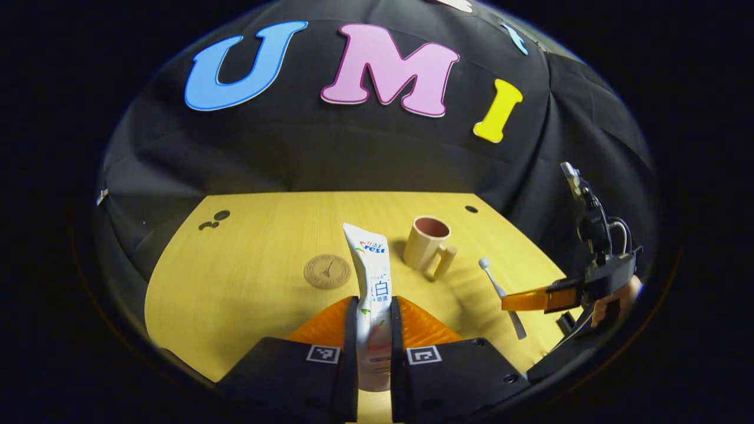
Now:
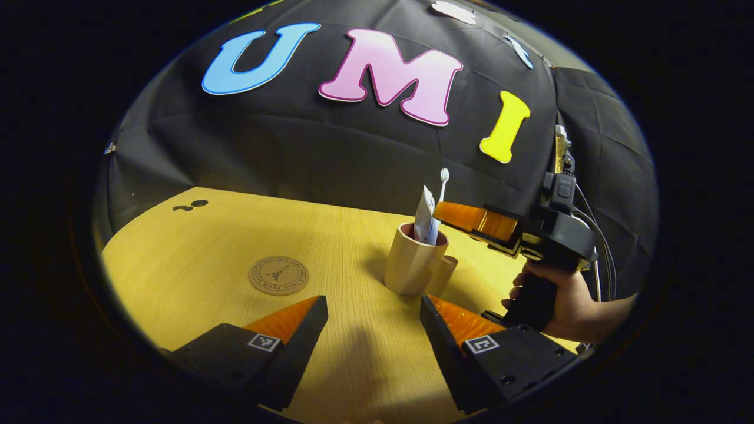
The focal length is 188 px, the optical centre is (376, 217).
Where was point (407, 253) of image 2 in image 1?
[421, 243]
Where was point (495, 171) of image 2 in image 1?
[487, 149]
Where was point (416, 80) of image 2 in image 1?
[414, 76]
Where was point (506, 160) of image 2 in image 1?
[498, 140]
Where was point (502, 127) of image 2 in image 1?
[495, 112]
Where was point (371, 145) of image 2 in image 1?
[375, 139]
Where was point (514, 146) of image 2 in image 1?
[506, 128]
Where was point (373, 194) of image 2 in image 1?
[379, 180]
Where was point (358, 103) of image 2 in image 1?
[361, 104]
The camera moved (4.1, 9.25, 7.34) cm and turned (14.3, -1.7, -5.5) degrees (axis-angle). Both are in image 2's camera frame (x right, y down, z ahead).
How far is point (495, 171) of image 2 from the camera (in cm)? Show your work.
Match in image 1: (487, 149)
Lens distortion: too large to triangulate
Depth ≈ 53.9 cm
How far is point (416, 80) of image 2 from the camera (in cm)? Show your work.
Match in image 1: (414, 76)
Lens distortion: too large to triangulate
Depth ≈ 35.6 cm
